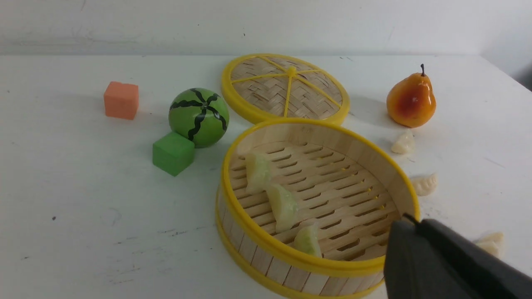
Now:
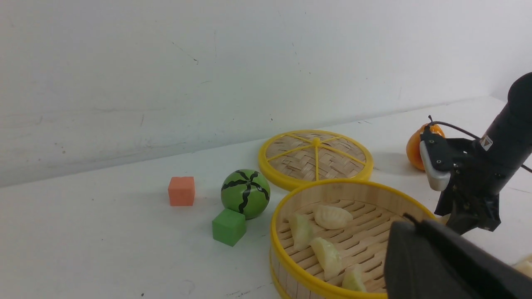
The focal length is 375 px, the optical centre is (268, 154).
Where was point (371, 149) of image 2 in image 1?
[349, 91]
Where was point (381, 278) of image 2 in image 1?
[338, 238]
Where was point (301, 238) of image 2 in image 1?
[257, 181]
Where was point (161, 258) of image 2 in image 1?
[83, 178]
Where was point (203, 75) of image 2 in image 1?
out of view
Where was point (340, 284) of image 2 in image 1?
[291, 239]
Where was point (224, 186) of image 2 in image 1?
[174, 104]
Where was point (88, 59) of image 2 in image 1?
out of view
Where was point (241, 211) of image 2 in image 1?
[190, 137]
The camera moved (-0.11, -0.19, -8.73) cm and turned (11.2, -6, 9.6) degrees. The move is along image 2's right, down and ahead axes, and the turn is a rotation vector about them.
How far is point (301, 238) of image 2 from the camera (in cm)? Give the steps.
In image 1: (257, 181)
Lens distortion: small
Corrected for the turn = (257, 181) rotated by (-11.2, 6, -9.6) degrees = (308, 255)
Parallax in y = 255 - 238 = 17 px
Pixels from centre = 255 - 154 = 101 px
Depth = (focal length * move down - pixels from centre * move ahead) / parallax = (375 * (-0.19) - 101 * (-8.73)) / 17 = (-71.25 - (-881.73)) / 17 = 810.48 / 17 = 47.7 cm
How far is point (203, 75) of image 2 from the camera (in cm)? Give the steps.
In image 1: out of view, so can't triangulate
Estimated depth: about 71.9 cm
